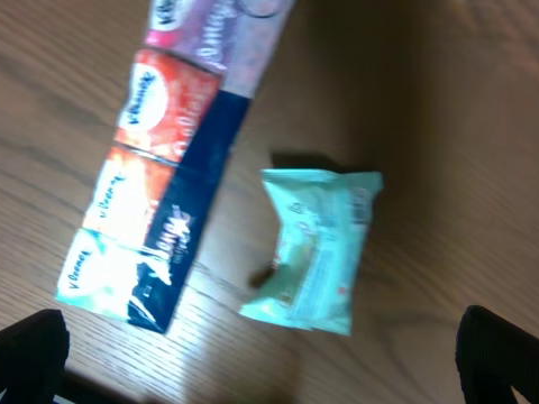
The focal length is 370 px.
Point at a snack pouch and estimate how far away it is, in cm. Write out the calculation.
Position in the image: (322, 200)
Endpoints: (298, 328), (323, 171)
Size in the image = √((323 - 298)² + (328 - 171)²) = 159 px
True size ≈ 11.0 cm
Distance from the camera = focal length · true size / size in the image = 370 · 11.0 / 159 = 25.6 cm
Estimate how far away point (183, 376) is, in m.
0.30
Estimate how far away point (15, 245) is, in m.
0.27
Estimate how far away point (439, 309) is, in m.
0.29
